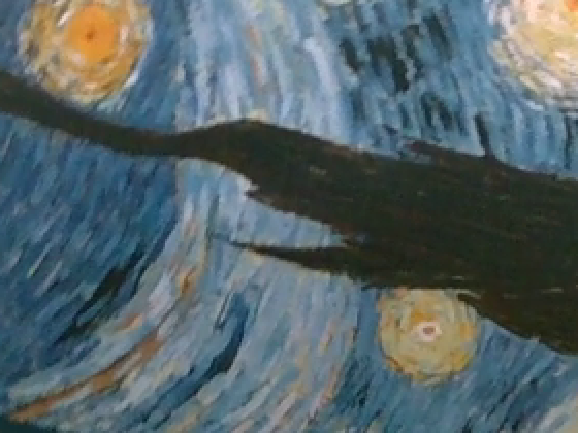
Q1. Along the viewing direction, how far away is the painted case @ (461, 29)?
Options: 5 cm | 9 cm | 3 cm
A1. 9 cm

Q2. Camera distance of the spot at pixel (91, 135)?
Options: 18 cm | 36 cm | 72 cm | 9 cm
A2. 9 cm

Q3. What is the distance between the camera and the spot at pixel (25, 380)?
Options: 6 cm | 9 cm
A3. 9 cm

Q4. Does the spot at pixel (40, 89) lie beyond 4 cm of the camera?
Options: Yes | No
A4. Yes

